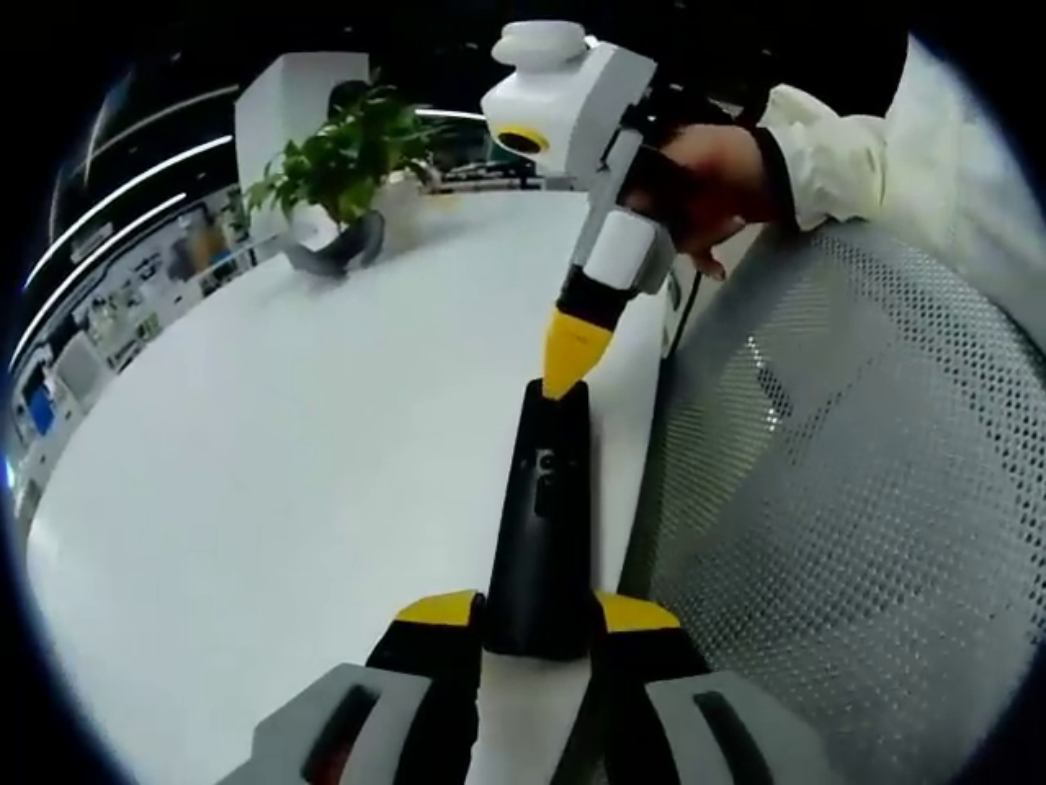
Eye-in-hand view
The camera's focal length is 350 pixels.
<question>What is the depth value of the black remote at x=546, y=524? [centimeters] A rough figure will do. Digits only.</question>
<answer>12</answer>
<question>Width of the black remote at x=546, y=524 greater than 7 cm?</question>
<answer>no</answer>
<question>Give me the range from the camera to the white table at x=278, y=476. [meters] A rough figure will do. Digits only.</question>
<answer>0.17</answer>
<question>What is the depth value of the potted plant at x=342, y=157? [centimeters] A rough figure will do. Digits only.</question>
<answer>36</answer>
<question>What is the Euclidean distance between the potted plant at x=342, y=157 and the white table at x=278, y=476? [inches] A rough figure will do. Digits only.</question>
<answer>20</answer>
